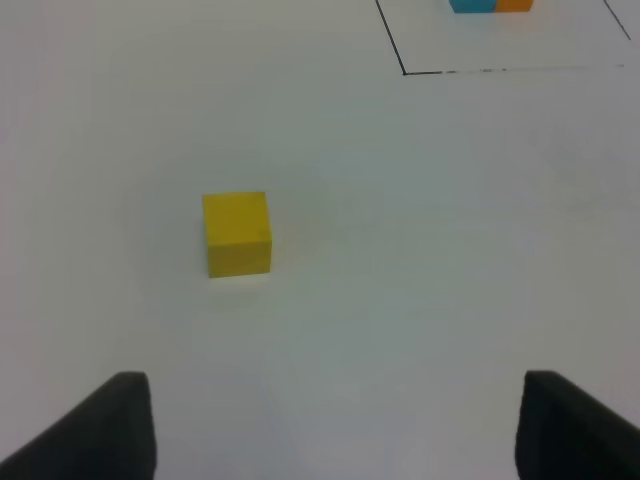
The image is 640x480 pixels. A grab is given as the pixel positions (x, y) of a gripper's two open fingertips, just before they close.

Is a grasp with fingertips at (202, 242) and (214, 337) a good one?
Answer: No

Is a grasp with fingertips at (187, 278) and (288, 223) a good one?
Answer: Yes

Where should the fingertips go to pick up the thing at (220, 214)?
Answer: [[188, 250], [284, 241]]

